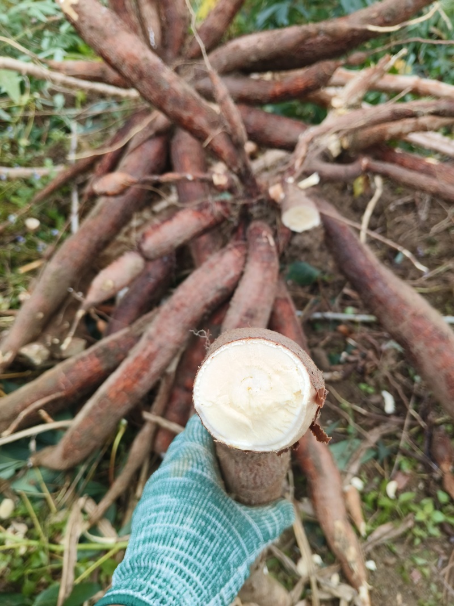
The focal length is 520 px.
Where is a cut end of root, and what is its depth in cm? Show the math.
Position in the image: (255, 392)
Opposite edges: (207, 355), (305, 431)
Apparent span = √((305 - 207)² + (431 - 355)²) = 124 px
Real span ≈ 7.0 cm
Distance = focal length × real span / apparent span = 520 × 7.0 / 124 = 29.4 cm
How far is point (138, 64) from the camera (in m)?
0.434
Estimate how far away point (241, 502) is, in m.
0.392
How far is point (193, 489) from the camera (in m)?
0.376
